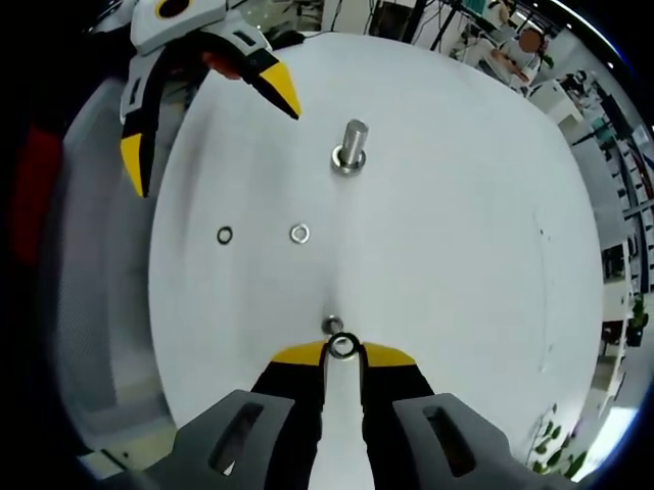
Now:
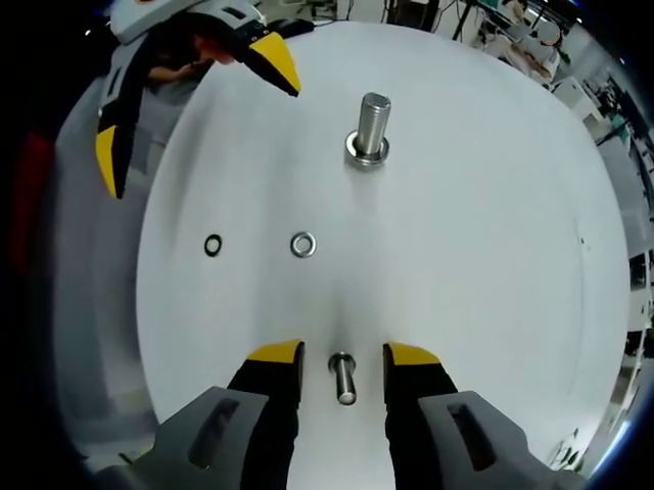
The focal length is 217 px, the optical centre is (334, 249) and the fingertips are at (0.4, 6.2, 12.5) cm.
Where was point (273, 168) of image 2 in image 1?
[272, 172]
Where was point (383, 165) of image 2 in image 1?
[362, 172]
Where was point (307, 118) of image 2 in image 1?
[298, 127]
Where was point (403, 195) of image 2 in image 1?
[377, 195]
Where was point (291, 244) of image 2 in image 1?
[290, 233]
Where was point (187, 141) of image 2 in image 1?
[192, 144]
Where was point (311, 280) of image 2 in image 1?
[306, 265]
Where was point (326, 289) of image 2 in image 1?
[318, 273]
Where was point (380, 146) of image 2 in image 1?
[359, 157]
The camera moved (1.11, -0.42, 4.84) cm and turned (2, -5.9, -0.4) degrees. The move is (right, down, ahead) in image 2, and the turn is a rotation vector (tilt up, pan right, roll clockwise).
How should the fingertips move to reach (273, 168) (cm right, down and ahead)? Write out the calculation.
In image 1: (272, 172)
Lens distortion: small
Without the rotation = (272, 172) rotated by (-2, 5.9, 0.4) degrees = (297, 182)
Disparity in x = 297 - 273 = 24 px
Pixels from centre = 297 - 334 = -37 px
Depth = (focal length * move right - pixels from centre * move ahead) / disparity = (217 * 1.11 - (-37) * 4.84) / 24 = (240.87 - (-179.08)) / 24 = 419.95 / 24 = 17.5 cm
Right of the camera: about -5.3 cm
Down from the camera: about -7.1 cm
From the fingertips = (right, down, depth) - fingertips = (-5.3, -7.1, 17.5) - (0.4, 6.2, 12.5) = (-5.7, -13.3, 5.0) cm
Is that point where the fingertips would close? no
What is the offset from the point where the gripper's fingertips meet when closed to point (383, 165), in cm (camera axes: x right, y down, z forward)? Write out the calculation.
In image 1: (362, 172)
Lens distortion: too large to triangulate
Depth by eye: about 17.7 cm
Right of the camera: about 4.3 cm
Down from the camera: about -7.4 cm
From the fingertips = (right, down, depth) - fingertips = (4.3, -7.4, 17.7) - (0.4, 6.2, 12.5) = (3.9, -13.6, 5.2) cm
Is that point where the fingertips would close? no
